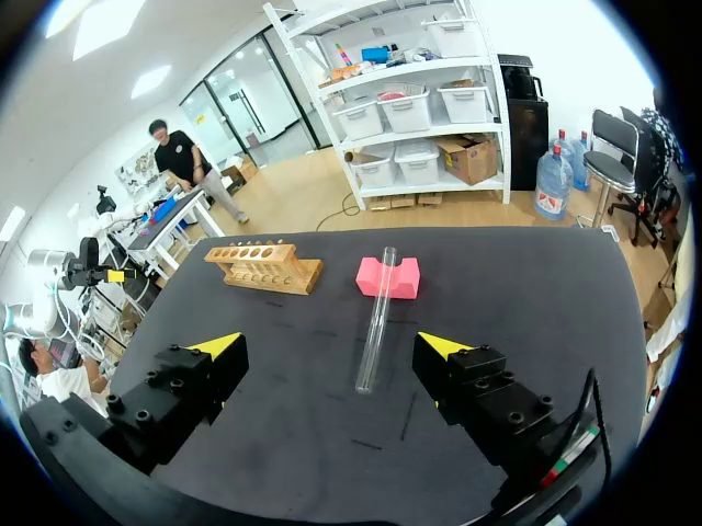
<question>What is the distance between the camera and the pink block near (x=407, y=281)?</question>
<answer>279 mm</answer>
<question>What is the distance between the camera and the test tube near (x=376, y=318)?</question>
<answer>282 mm</answer>
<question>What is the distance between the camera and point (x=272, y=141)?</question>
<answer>4062 mm</answer>
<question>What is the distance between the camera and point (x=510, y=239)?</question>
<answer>292 mm</answer>
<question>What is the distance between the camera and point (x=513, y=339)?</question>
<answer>201 mm</answer>
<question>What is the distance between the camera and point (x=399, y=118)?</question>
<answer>1155 mm</answer>
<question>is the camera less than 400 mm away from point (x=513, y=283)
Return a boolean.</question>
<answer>true</answer>
